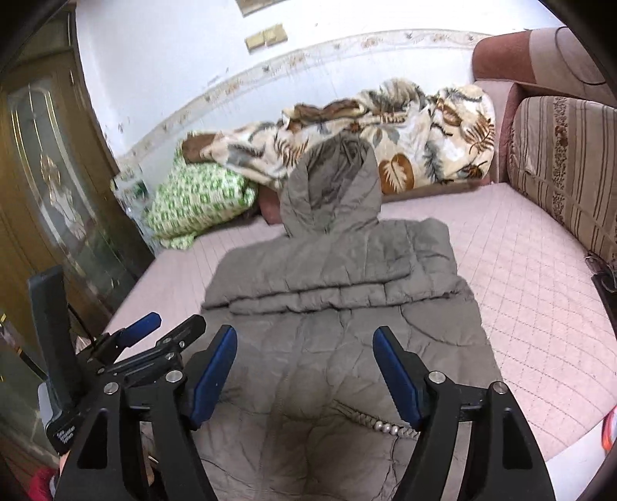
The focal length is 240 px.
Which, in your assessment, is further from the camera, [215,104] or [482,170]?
[215,104]

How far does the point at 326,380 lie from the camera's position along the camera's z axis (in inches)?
10.52

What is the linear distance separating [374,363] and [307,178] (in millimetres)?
451

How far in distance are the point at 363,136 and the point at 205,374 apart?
727 millimetres

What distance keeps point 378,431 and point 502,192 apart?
724 millimetres

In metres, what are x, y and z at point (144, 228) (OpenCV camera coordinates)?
(-0.846, -0.200, 1.033)

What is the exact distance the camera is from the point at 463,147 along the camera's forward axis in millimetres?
521

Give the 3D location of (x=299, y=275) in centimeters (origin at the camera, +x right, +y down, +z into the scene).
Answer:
(-0.9, 1.5, 39.9)

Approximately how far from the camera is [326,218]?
0.622m

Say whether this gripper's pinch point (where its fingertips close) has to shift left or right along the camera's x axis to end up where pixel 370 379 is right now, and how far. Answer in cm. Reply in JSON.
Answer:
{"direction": "right", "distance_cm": 7.7}

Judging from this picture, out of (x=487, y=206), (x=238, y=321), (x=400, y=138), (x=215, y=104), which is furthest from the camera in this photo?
(x=215, y=104)

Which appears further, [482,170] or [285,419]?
[482,170]

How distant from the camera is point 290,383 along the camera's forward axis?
278mm

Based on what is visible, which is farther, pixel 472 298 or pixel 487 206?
pixel 487 206

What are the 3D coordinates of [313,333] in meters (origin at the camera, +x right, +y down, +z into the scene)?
(0.014, 0.099, 0.342)

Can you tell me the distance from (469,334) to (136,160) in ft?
5.226

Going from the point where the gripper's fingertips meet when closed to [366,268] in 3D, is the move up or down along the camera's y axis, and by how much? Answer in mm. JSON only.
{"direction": "up", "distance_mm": 32}

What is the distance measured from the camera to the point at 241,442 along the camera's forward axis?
226 mm

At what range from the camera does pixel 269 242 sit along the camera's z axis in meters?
0.532

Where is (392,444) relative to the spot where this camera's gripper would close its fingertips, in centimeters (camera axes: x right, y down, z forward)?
(9.0, 14.8, 5.3)

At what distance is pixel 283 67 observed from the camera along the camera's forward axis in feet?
2.293

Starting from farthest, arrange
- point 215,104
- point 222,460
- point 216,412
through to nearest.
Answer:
point 215,104
point 216,412
point 222,460

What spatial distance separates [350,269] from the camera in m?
0.379

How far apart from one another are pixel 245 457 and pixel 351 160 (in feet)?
2.183

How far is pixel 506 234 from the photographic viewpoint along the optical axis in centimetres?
37.9

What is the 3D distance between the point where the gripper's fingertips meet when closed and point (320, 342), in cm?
20.7

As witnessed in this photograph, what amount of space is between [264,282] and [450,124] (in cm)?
74.0
